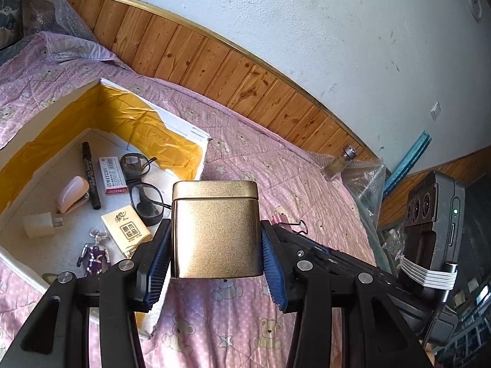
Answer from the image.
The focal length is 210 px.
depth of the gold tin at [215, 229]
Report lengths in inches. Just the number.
4
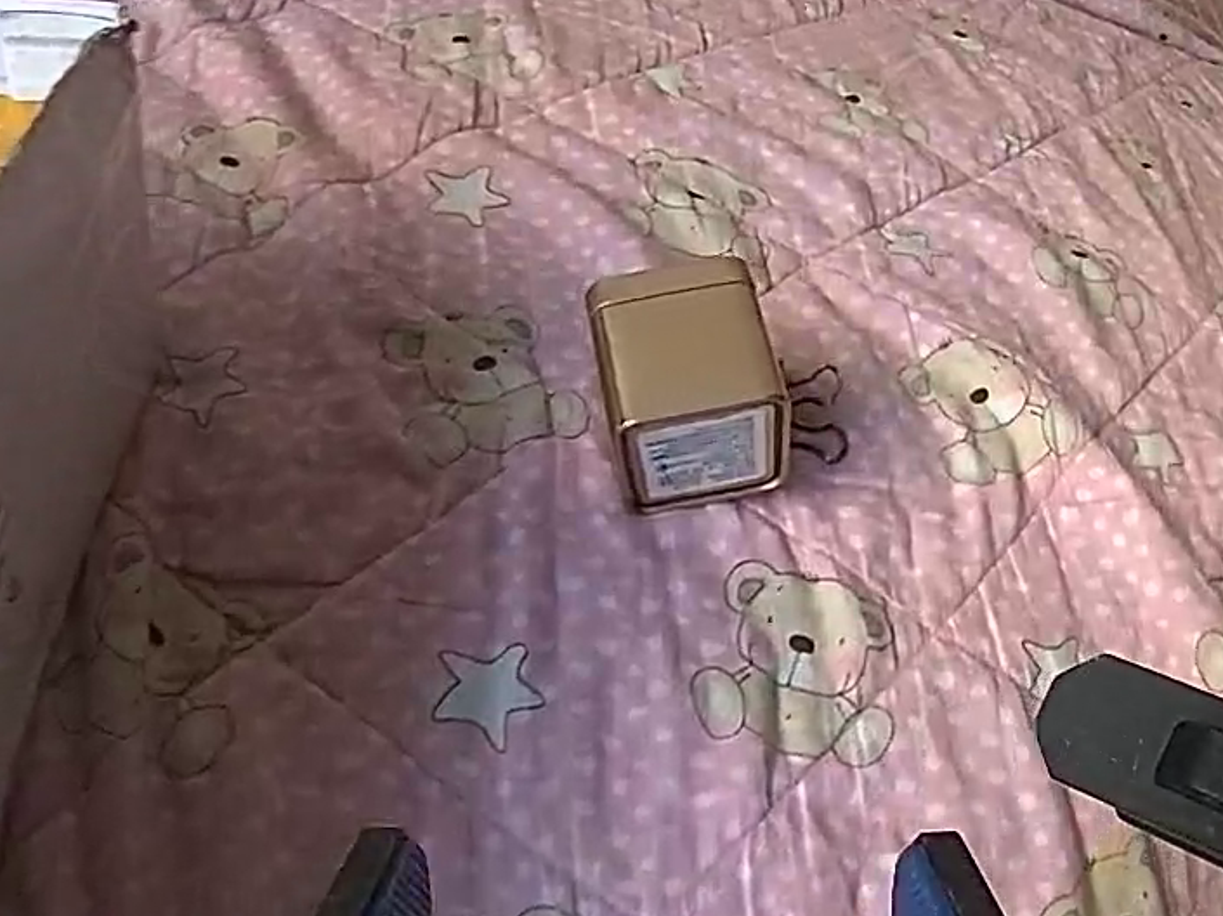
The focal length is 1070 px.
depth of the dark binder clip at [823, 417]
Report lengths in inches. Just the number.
13
